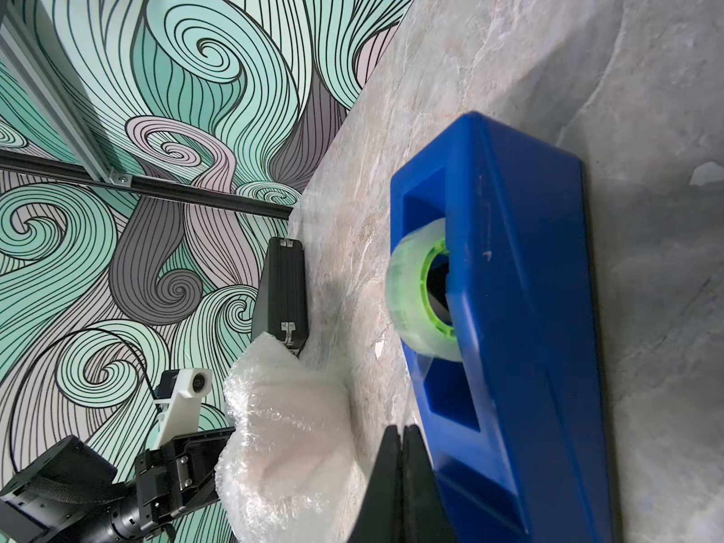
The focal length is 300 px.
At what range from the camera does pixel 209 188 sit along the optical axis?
82.5 cm

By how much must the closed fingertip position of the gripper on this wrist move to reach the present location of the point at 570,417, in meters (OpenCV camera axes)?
(0.060, -0.003, 0.003)

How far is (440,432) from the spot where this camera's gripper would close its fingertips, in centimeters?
3.4

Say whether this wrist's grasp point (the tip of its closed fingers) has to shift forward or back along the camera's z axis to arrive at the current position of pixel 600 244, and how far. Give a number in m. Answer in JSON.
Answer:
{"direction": "forward", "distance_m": 0.023}

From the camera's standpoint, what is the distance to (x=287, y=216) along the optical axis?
90.3cm

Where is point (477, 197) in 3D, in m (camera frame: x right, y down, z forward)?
(0.039, -0.023, 0.098)

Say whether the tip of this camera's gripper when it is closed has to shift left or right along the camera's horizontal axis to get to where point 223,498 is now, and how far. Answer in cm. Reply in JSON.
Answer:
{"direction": "left", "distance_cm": 12.9}

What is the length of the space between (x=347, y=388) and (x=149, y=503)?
8.03 inches

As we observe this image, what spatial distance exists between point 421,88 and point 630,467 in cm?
27.8

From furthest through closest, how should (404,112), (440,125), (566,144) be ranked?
1. (404,112)
2. (440,125)
3. (566,144)

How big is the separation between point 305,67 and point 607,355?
49.1 centimetres

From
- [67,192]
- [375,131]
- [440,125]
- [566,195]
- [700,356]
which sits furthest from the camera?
[67,192]

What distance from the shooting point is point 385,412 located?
0.868 feet

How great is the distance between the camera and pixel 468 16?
0.707ft

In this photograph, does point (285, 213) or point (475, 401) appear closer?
point (475, 401)

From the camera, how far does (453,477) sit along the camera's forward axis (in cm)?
11.7

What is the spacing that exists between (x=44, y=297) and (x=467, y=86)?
0.868 m

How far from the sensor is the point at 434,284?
10.7 cm

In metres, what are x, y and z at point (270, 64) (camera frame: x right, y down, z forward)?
(-0.129, -0.278, 0.454)

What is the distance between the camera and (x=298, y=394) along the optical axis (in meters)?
0.323

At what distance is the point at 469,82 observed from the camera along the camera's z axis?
0.206 m

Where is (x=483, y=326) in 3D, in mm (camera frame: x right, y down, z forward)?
(38, 16, 91)

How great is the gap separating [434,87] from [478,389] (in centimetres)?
23.7

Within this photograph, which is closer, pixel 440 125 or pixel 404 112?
pixel 440 125

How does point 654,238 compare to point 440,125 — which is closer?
point 654,238

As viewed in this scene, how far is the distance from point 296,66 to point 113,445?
772 millimetres

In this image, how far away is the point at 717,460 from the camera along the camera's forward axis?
0.081 m
